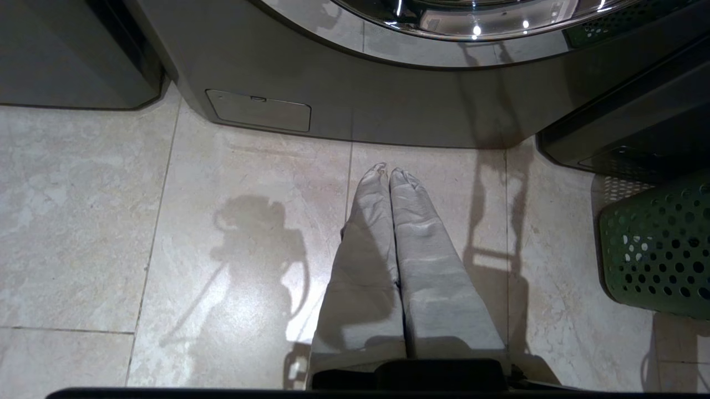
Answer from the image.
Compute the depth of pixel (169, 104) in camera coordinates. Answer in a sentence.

Pixel (169, 104) sits 68.6 centimetres from the camera.

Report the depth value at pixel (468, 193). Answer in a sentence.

Measured from the camera, pixel (468, 193) is 74.4 centimetres away.

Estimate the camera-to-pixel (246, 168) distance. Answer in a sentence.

The estimated depth of pixel (246, 168) from the camera is 68.7 centimetres.

